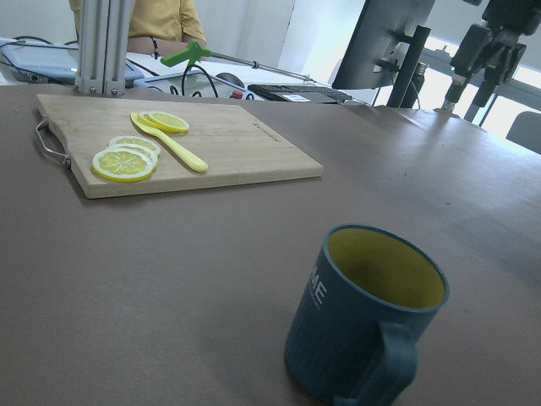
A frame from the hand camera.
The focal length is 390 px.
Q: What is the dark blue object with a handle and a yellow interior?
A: It is a mug.
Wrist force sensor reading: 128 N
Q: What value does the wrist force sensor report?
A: 128 N
Q: What's the distance from my viewpoint to pixel (49, 157)? Say it as you would aloud.
A: forty-three centimetres
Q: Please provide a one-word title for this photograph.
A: Tabletop
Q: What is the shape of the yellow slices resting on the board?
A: The slices are round.
Q: From this vantage point, how far off is the cup at (363, 316)? Say it as you would aloud.
A: twenty-two centimetres
